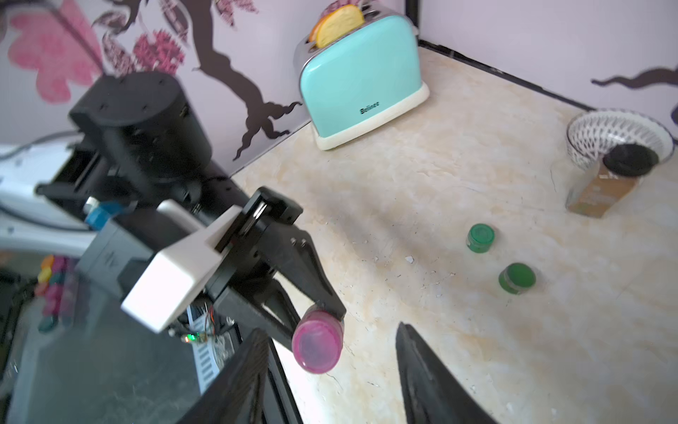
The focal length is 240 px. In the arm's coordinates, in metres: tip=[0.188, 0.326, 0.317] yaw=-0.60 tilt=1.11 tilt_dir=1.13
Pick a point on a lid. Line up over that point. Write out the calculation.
Lid: at (481, 233)
Spot straight below the gripper: (395, 375)
Gap right in the image ≈ 0.154 m
Gap up in the image ≈ 0.165 m
Image right, in the arm's axes = (cos(yaw), sin(yaw)) = (cos(-0.60), sin(-0.60)) = (0.825, -0.565)
Image up, in the arm's axes = (-sin(yaw), cos(yaw)) = (0.565, 0.825)
Move = gap right × image right + gap up × image up = 0.154 × (0.825, -0.565) + 0.165 × (0.565, 0.825) = (0.220, 0.049) m
Goal = tip + move = (0.188, 0.326) + (0.220, 0.049) = (0.408, 0.375) m
Distance to move = √(0.220² + 0.049²) = 0.225 m
Lined up before moving (within 0.02 m)? 0.225 ≥ 0.02, so no
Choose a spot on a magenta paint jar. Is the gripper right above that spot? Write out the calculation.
Magenta paint jar: at (319, 333)
Spot straight below the gripper: (395, 375)
Gap right in the image ≈ -0.026 m
Gap up in the image ≈ 0.012 m
Image right, in the arm's axes = (cos(yaw), sin(yaw)) = (cos(-0.60), sin(-0.60)) = (0.825, -0.565)
Image up, in the arm's axes = (-sin(yaw), cos(yaw)) = (0.565, 0.825)
Move = gap right × image right + gap up × image up = -0.026 × (0.825, -0.565) + 0.012 × (0.565, 0.825) = (-0.015, 0.025) m
Goal = tip + move = (0.188, 0.326) + (-0.015, 0.025) = (0.173, 0.351) m
Distance to move = √((-0.015)² + 0.025²) = 0.029 m
Lined up (within 0.02 m)? 0.029 ≥ 0.02, so no
